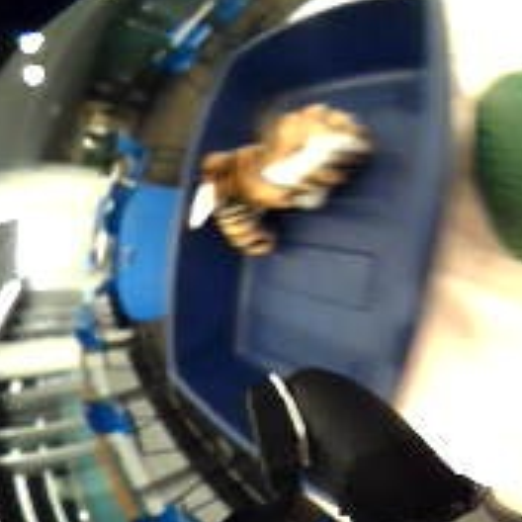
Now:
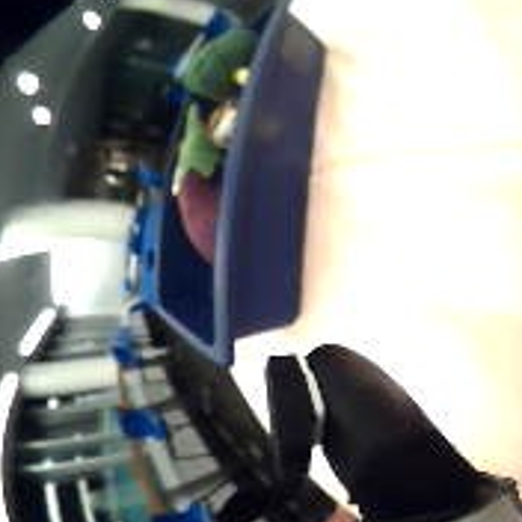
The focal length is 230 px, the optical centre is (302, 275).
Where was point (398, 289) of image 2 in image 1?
[494, 417]
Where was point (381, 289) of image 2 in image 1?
[479, 414]
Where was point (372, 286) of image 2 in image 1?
[472, 410]
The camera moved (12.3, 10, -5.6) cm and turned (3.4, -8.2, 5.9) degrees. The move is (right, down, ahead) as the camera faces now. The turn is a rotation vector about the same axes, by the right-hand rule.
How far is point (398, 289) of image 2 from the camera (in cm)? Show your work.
In image 1: (494, 417)
Lens distortion: too large to triangulate
Depth ~ 16.2 cm
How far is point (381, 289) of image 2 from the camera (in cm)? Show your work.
In image 1: (479, 414)
Lens distortion: too large to triangulate
Depth ~ 17.2 cm
